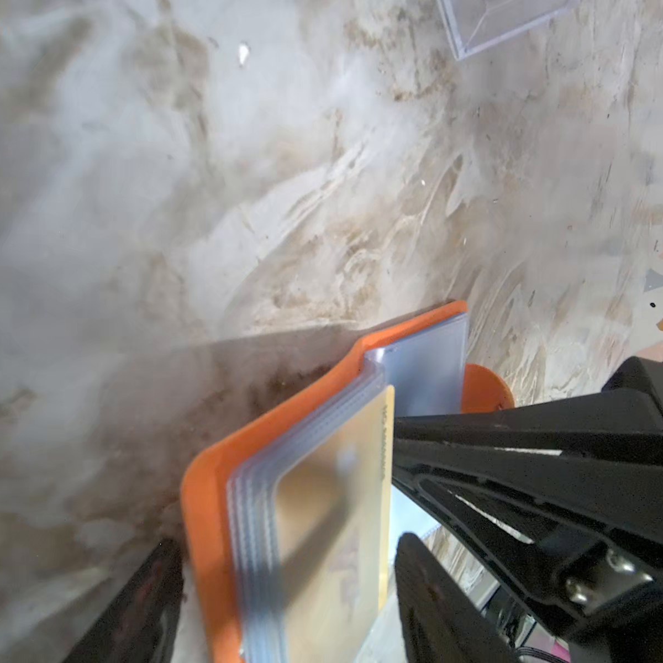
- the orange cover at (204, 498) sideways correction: 16 mm to the left
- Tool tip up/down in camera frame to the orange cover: up
